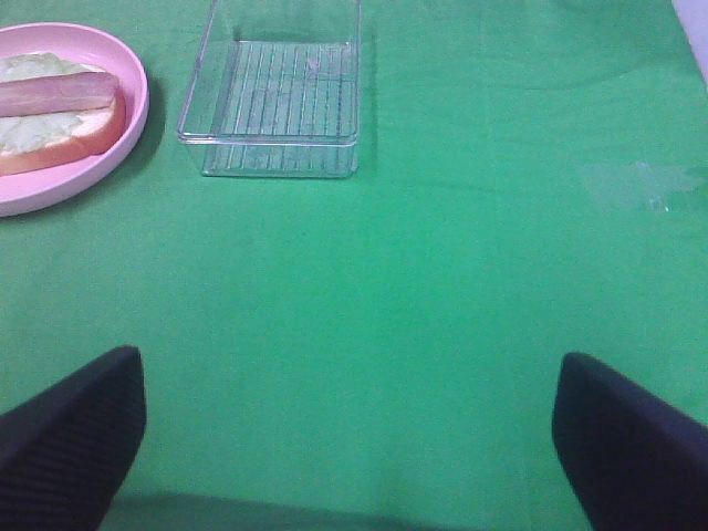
Question: By how much, and which way, is the plate at pixel [133, 121] off to the side of the gripper? Measure in centimetres. Answer in JSON. Use signs: + is left.
Answer: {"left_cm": 16.2}

Question: By how much, and which way, is the ribbed tray at pixel [278, 110] off to the side of the gripper? Measure in centimetres. Answer in JSON. Count left as positive.
Answer: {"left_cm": 5.7}

Question: Would moving the gripper 20 cm in its pointing direction leave it still before the ribbed tray at pixel [278, 110]? Answer in JSON.
Answer: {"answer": true}

Question: how far ahead along the gripper direction is the plate at pixel [133, 121]
Measure in centimetres. Answer in JSON.
Answer: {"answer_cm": 33.4}

Question: In the wrist camera image, does the gripper need to move up or down to point straight at the ribbed tray at pixel [278, 110]? Answer in JSON.
Answer: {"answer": "up"}

